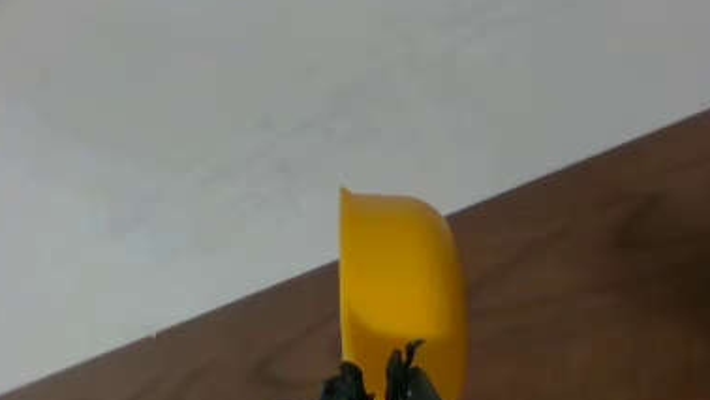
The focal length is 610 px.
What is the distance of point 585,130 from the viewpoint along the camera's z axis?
1.562ft

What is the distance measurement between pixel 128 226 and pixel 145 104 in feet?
0.49

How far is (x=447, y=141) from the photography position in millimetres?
495

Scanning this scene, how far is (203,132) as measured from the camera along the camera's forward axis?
0.52 metres

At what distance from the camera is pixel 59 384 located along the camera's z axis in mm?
777

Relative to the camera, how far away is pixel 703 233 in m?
0.38

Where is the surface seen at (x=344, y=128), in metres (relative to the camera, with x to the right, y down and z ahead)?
(-0.008, -0.058, 0.497)

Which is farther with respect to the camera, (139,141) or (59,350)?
(59,350)

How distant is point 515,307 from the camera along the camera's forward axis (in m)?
0.43

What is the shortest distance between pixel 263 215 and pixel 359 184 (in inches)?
3.91

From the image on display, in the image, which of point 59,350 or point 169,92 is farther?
point 59,350

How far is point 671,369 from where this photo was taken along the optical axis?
338 millimetres

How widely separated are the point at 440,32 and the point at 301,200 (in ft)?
0.65

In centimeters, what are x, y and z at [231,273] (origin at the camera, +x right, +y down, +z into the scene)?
(-12.6, 7.5, 62.6)

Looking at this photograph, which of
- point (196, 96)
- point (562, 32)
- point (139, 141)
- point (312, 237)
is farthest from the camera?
point (312, 237)

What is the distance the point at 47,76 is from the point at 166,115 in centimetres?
10.0

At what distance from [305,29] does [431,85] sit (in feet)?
0.34

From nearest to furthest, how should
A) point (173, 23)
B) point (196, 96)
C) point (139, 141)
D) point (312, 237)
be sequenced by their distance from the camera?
point (173, 23) → point (196, 96) → point (139, 141) → point (312, 237)

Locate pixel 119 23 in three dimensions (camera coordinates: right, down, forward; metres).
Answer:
(-0.178, -0.133, 0.462)

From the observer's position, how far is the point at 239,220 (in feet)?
1.89

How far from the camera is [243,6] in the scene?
1.446ft

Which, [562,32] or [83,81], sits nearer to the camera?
[562,32]
